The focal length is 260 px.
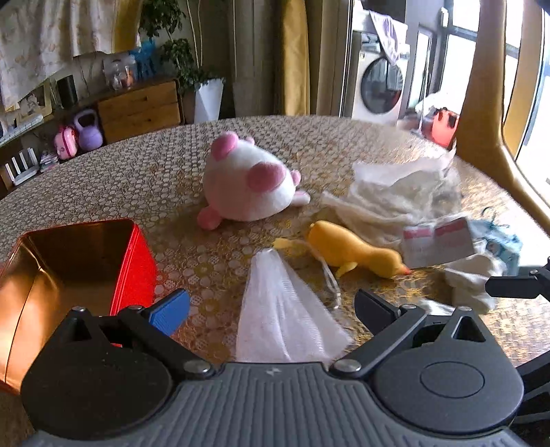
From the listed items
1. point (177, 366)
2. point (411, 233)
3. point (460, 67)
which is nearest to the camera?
point (177, 366)

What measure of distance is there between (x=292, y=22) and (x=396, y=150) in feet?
4.049

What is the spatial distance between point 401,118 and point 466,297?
2.334 metres

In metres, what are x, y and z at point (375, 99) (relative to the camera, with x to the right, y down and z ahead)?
(0.785, -0.983, 1.674)

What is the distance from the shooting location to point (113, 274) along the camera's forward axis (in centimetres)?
24.5

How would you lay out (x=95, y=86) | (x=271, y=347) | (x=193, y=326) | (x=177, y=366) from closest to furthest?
(x=177, y=366)
(x=271, y=347)
(x=193, y=326)
(x=95, y=86)

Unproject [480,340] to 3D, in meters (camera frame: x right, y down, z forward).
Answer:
(0.074, 0.039, 0.062)

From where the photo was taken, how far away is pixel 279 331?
18.1 centimetres

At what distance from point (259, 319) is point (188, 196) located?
0.232 m

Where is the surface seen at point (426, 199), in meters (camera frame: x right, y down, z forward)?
(0.213, -0.041, 0.309)

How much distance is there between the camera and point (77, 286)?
23.2 cm

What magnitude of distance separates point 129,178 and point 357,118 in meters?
1.728

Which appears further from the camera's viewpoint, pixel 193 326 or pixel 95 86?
pixel 95 86

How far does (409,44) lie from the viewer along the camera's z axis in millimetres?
1517

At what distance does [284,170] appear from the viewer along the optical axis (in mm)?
251

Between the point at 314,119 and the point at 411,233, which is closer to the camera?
the point at 411,233

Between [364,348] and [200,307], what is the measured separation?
186mm

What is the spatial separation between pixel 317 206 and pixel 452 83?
2.812 metres

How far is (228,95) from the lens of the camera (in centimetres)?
166.6

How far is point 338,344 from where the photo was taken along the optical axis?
0.178 meters

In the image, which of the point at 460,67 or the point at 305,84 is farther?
the point at 460,67

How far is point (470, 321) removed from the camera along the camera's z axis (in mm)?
73

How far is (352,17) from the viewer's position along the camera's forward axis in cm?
107.0
